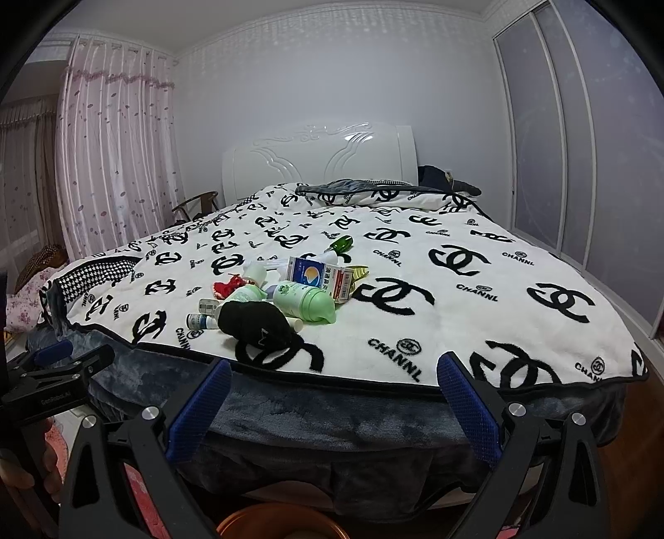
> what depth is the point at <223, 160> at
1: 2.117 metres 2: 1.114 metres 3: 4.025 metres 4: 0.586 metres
1
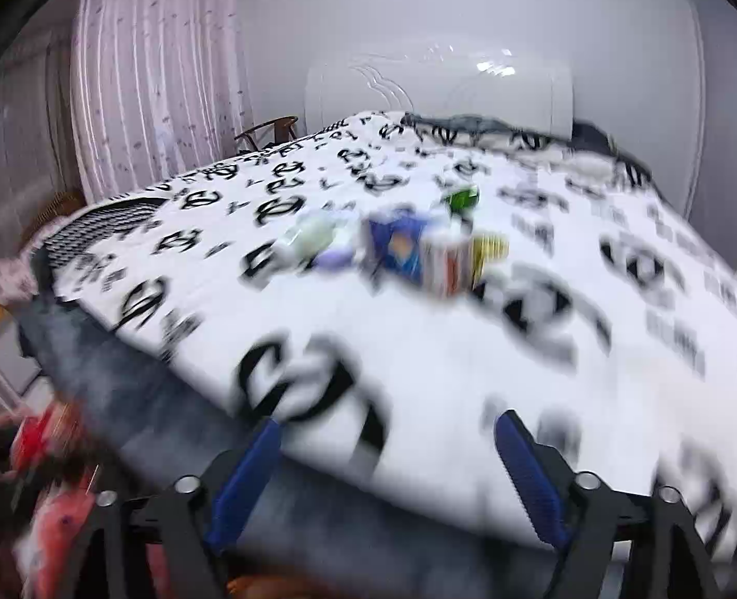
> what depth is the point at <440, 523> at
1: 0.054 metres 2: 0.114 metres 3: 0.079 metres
2
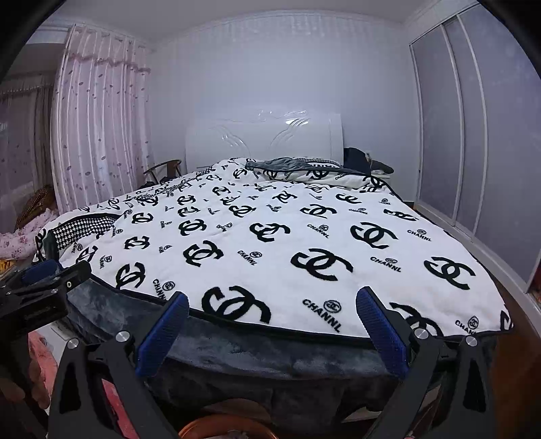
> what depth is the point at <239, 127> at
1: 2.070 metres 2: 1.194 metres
1
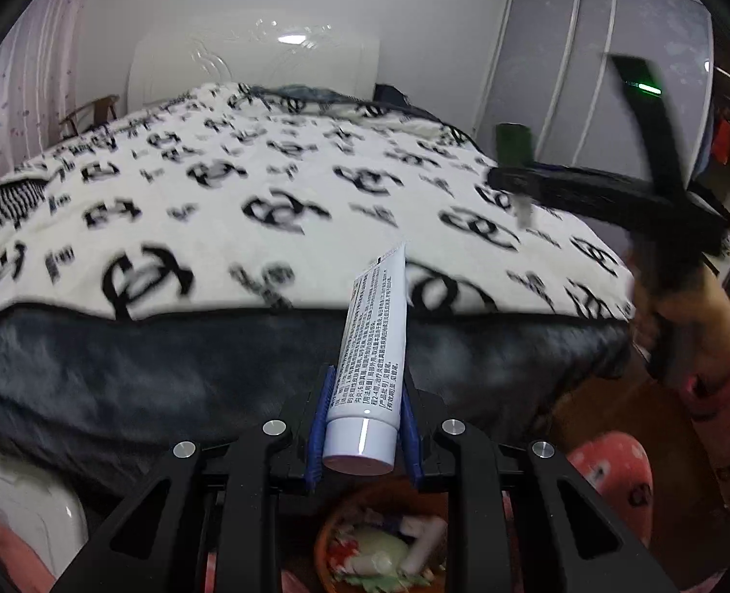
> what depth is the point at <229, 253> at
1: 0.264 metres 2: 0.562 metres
1
